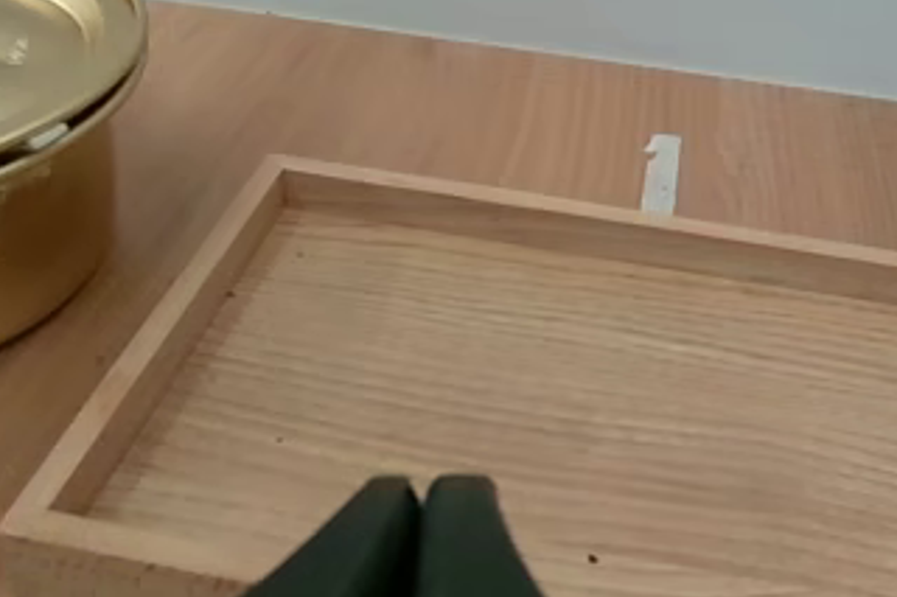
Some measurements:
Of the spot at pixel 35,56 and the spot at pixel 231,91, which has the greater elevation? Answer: spot at pixel 35,56
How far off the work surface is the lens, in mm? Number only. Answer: 220
